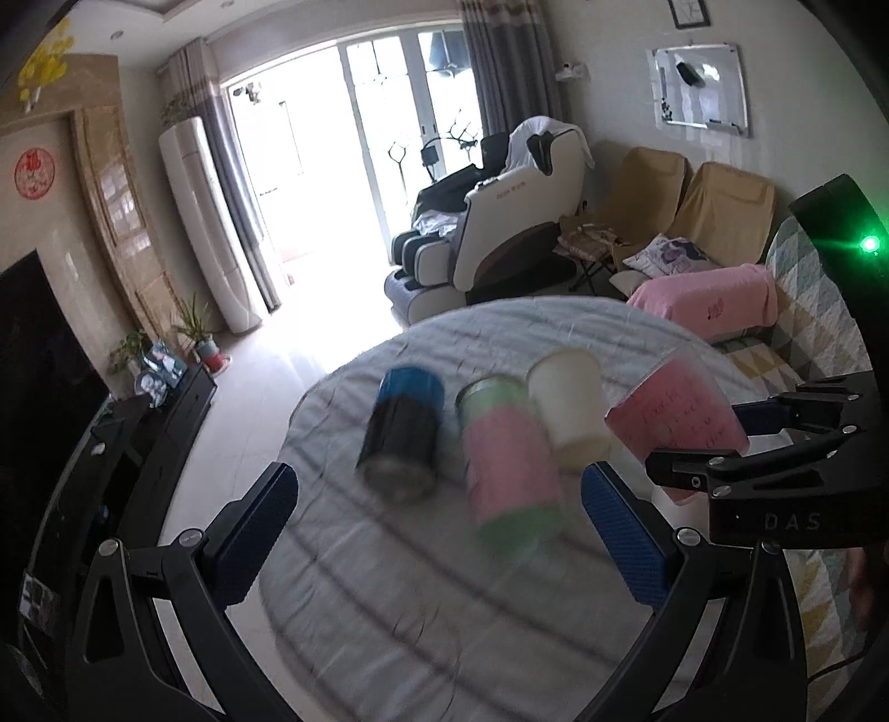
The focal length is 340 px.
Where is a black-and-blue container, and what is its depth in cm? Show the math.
Location: (402, 434)
Opposite edges: (367, 427), (438, 438)
Apparent size = sqrt((438 - 367)^2 + (438 - 427)^2) = 72 px
Physical size: about 5.8 cm
Distance = focal length * physical size / apparent size = 340 * 5.8 / 72 = 27.4 cm
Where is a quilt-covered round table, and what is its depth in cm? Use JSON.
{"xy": [421, 611], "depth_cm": 19.0}
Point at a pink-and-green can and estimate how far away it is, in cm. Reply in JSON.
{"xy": [505, 466], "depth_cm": 21.2}
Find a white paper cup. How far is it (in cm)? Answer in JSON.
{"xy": [569, 405], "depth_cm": 25.3}
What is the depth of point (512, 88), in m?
1.840
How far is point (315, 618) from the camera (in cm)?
18.8
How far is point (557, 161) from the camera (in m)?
1.545
